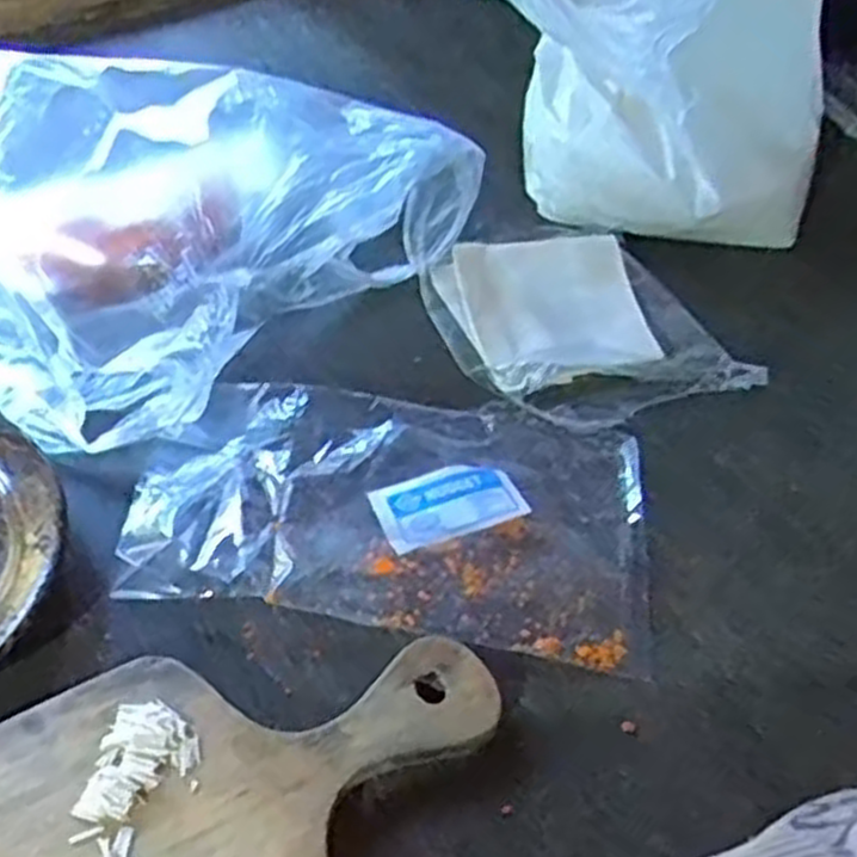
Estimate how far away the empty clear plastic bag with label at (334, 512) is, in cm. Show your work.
Edge pixels: (140, 478), (646, 557)
Actual size ≈ 25.2 cm
Size in pixels = √((646 - 140)² + (557 - 478)²) = 512 px
Focal length ≈ 950 px
Depth = focal length · actual size / size in pixels = 950 · 25.2 / 512 = 46.8 cm
